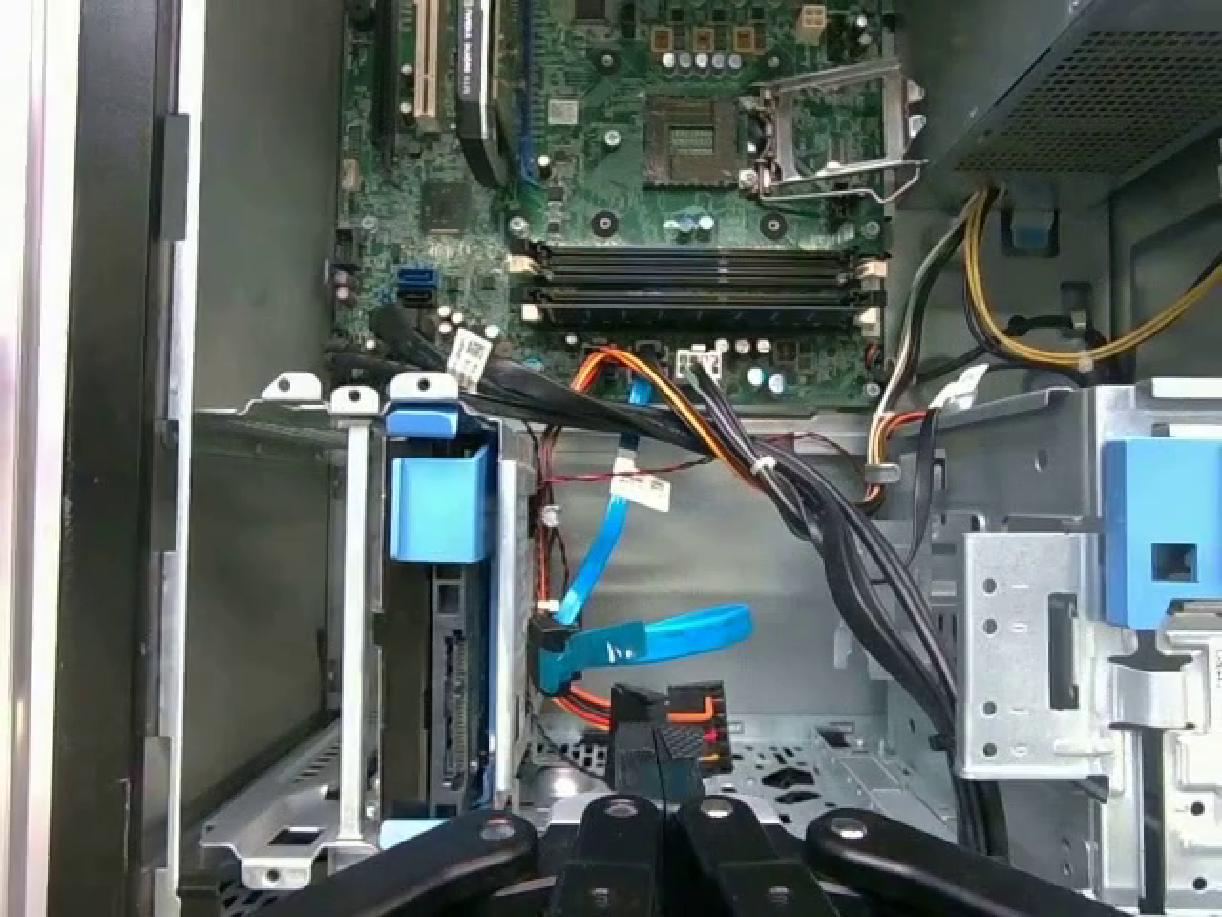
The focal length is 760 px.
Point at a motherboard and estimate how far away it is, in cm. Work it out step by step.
Position in the image: (558, 167)
Opposite edges: (338, 199), (882, 208)
Size in pixels = sqrt((882 - 338)^2 + (208 - 199)^2) = 544 px
True size: about 24.2 cm
Distance = focal length * true size / size in pixels = 760 * 24.2 / 544 = 33.8 cm
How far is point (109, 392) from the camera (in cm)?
17.7
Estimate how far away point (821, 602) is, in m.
0.35
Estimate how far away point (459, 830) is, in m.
0.11
